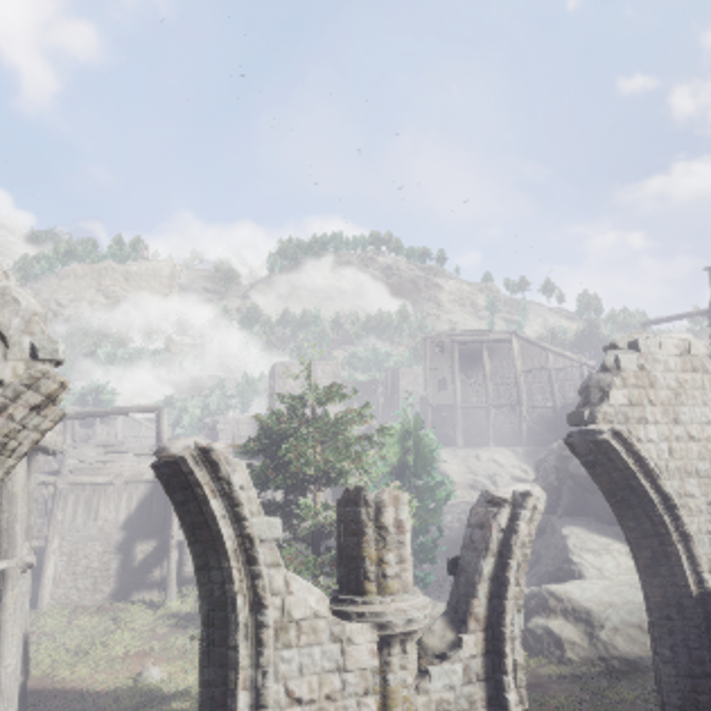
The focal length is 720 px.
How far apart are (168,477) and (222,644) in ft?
6.51

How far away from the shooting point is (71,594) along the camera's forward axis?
33953 mm

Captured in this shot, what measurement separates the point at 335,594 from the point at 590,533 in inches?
834

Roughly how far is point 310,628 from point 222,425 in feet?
186

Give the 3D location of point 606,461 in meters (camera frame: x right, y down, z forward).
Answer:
(4.05, 1.62, 12.05)

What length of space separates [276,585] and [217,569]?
73cm

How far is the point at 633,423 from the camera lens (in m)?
12.3

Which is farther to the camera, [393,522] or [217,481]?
[393,522]

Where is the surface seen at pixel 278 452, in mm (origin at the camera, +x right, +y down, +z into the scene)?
(-1793, 2146, 17452)

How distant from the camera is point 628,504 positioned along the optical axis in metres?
12.3

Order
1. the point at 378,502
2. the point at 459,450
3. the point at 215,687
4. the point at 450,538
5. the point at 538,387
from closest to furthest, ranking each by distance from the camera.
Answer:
the point at 215,687 → the point at 378,502 → the point at 450,538 → the point at 459,450 → the point at 538,387

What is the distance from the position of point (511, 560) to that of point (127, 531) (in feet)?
92.2

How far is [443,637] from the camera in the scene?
1043 centimetres

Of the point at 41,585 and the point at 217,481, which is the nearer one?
the point at 217,481

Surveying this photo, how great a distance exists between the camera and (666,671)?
40.1 feet

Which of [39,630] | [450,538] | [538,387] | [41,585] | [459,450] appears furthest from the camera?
[538,387]

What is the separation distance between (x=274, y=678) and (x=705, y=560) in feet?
25.0

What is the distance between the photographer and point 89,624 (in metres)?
30.8

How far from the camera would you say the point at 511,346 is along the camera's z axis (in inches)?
2185

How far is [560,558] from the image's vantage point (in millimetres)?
28563

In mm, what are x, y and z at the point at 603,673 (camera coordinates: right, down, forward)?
(7149, 8925, 22415)

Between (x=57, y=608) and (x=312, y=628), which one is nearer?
(x=312, y=628)

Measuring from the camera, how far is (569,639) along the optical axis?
23.6m
